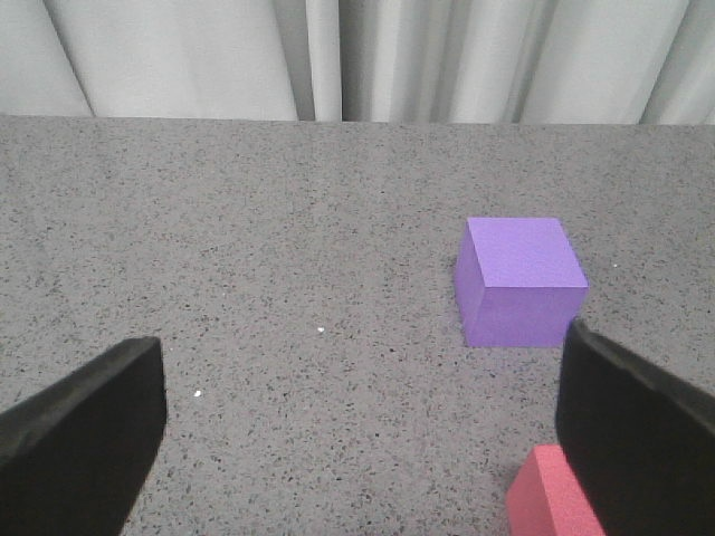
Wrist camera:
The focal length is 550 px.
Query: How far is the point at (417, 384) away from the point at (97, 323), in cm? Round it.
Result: About 21 cm.
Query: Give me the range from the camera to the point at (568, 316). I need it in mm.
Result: The point at (568, 316) sits about 335 mm away.
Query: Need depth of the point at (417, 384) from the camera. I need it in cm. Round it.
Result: Roughly 33 cm from the viewpoint.
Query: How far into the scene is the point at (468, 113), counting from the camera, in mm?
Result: Close to 561 mm.
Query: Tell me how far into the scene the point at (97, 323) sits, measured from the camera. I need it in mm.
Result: Approximately 361 mm.
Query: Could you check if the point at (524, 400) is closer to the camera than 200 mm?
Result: Nope
